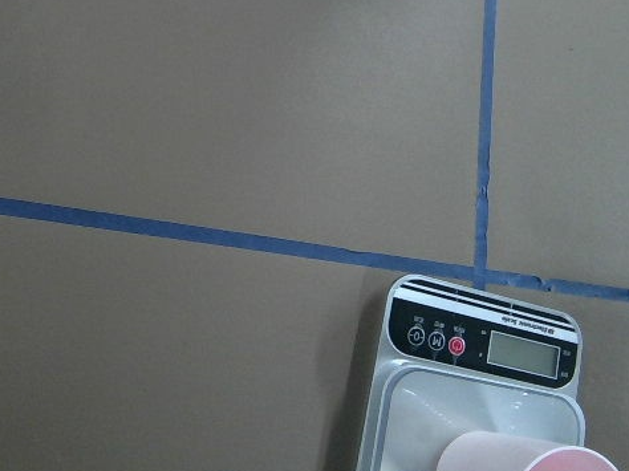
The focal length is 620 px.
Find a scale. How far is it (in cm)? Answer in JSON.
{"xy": [469, 358], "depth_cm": 40.3}
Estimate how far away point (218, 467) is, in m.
0.372
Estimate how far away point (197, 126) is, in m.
0.402
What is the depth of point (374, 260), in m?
0.419
